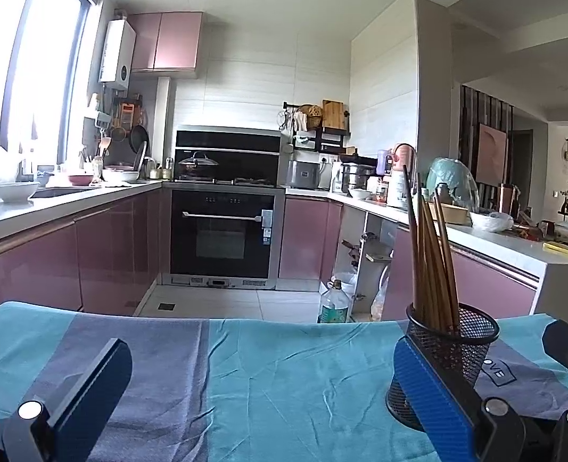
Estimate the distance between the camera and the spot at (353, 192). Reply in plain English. 2.00 meters, roughly.
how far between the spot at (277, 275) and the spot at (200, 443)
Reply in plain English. Roughly 2.29 meters in a straight line.
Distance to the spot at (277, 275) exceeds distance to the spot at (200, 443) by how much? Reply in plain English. Roughly 2.28 meters farther from the camera.
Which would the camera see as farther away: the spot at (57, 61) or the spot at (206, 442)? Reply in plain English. The spot at (57, 61) is more distant.
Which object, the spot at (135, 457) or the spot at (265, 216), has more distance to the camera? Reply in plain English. The more distant is the spot at (265, 216).
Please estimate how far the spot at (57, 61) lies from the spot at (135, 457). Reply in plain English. My estimate is 2.27 meters.
